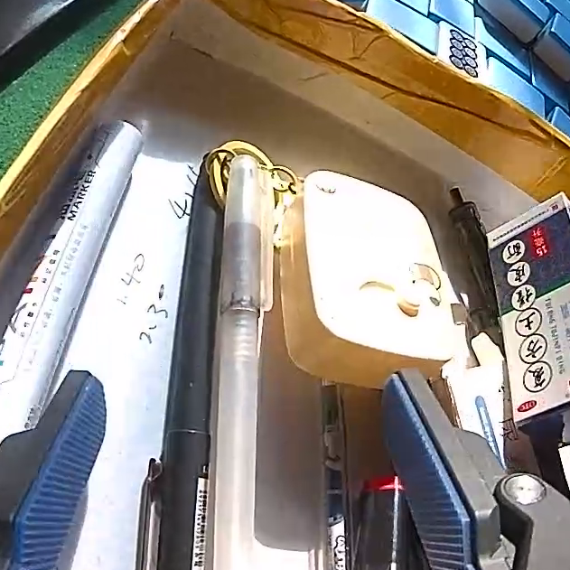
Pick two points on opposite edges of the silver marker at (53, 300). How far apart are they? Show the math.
Actual size ≈ 1.4 cm
Endpoints: (25, 289), (79, 311)
Size in pixels = √((79 − 25)² + (311 − 289)²) = 58 px
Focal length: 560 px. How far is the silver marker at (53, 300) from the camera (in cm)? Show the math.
Distance = focal length × actual size ÷ size in pixels = 560 × 1.4 ÷ 58 = 13.5 cm
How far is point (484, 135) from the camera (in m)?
0.202
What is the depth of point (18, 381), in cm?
11.7
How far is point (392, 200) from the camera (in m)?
0.170
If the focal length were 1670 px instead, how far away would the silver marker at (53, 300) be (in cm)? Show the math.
Distance = focal length × actual size ÷ size in pixels = 1670 × 1.4 ÷ 58 = 40.3 cm
